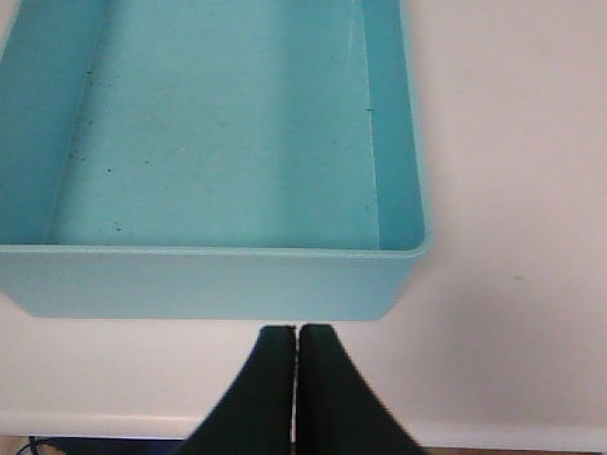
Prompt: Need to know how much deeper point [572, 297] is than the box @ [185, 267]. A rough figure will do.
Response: Roughly 4 in.

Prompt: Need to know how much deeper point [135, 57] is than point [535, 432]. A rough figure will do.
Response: Roughly 5 in.

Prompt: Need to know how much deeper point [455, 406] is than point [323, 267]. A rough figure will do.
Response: Roughly 2 in.

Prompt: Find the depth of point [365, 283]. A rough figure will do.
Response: Roughly 13 in.

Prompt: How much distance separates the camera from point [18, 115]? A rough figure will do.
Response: Roughly 15 in.

